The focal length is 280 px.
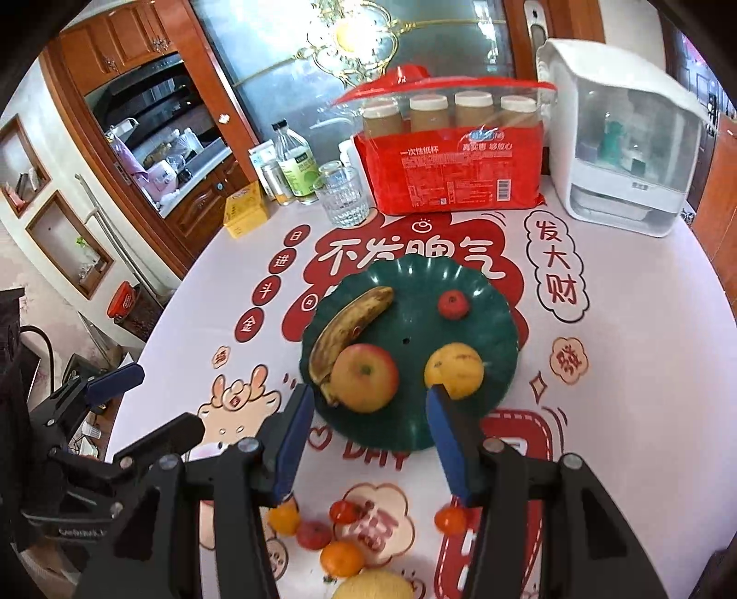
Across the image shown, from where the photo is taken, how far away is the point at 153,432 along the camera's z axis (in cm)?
9.4

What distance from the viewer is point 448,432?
0.086 meters

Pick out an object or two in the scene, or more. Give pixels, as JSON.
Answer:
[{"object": "counter", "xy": [645, 368]}]

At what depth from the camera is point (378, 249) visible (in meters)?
0.423

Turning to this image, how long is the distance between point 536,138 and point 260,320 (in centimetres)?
49.5

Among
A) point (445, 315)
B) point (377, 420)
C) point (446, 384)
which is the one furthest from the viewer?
point (445, 315)

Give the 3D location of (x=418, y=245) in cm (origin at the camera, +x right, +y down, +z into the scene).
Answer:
(7.2, -10.6, 40.6)

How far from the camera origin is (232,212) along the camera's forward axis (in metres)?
0.573

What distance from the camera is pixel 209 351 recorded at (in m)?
0.401

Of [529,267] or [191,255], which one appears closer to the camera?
[529,267]

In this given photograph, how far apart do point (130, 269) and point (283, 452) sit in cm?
161.3

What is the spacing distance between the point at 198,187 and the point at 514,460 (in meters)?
1.667

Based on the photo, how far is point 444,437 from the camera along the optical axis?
90 mm

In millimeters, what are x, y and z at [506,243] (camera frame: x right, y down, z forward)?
(198, -107, 364)

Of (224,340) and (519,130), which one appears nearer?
(519,130)

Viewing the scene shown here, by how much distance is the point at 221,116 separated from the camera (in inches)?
19.30

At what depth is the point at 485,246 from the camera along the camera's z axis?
0.370m

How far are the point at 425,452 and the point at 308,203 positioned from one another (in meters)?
0.534
